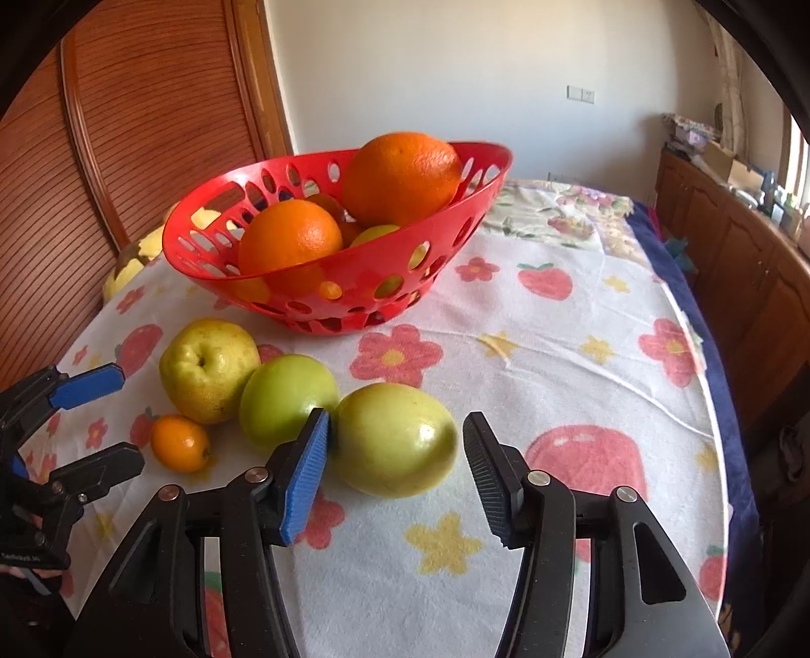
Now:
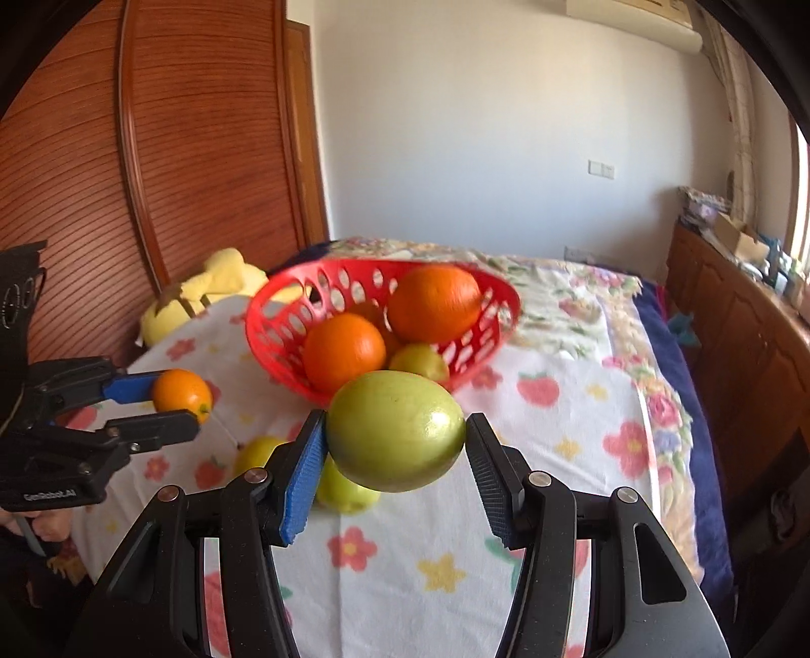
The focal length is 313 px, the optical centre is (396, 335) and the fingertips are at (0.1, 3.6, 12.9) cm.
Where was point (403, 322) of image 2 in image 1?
[361, 198]
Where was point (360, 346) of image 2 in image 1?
[305, 233]
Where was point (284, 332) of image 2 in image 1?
[220, 240]
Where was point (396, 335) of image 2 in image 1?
[357, 224]
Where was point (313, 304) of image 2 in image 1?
[258, 209]
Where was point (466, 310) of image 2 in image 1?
[440, 176]
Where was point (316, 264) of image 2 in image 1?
[259, 165]
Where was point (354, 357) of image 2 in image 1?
[296, 245]
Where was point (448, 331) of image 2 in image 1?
[419, 203]
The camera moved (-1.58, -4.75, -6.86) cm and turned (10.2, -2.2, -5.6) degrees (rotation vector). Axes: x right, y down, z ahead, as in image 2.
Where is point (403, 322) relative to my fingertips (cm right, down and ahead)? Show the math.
Same point in image 1: (361, 198)
Lens distortion: too large to triangulate
Depth by eye ≈ 29.0 cm
Right of the camera = (x − centre x) × depth ÷ focal length = (403 − 396) × 29.0 ÷ 313 = 0.6 cm
Down from the camera = (y − centre y) × depth ÷ focal length = (322 − 335) × 29.0 ÷ 313 = -1.2 cm
From the fingertips = (right, down, depth) − fingertips = (0.6, -1.2, 29.0) − (0.1, 3.6, 12.9) = (0.5, -4.8, 16.1) cm
Between the fingers? no
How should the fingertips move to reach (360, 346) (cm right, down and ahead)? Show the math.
Same point in image 1: (305, 233)
Lens distortion: too large to triangulate
Depth by eye ≈ 26.4 cm
Right of the camera = (x − centre x) × depth ÷ focal length = (360 − 396) × 26.4 ÷ 313 = -3.0 cm
Down from the camera = (y − centre y) × depth ÷ focal length = (346 − 335) × 26.4 ÷ 313 = 0.9 cm
From the fingertips = (right, down, depth) − fingertips = (-3.0, 0.9, 26.4) − (0.1, 3.6, 12.9) = (-3.1, -2.7, 13.5) cm
Between the fingers? no
